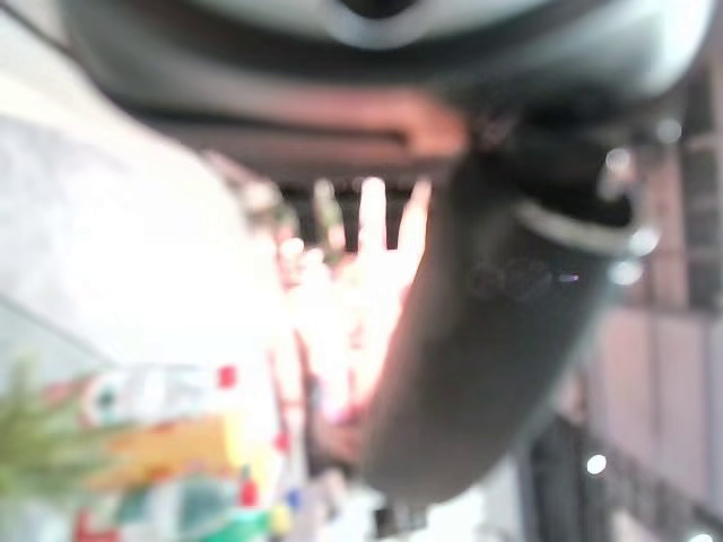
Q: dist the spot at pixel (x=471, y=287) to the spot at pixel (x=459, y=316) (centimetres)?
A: 0.7 centimeters
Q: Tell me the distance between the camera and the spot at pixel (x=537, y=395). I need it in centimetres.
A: 6.4 centimeters
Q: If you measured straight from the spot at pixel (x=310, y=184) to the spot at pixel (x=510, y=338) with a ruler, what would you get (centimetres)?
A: 5.2 centimeters
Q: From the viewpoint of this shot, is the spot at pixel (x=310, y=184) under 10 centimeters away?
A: yes
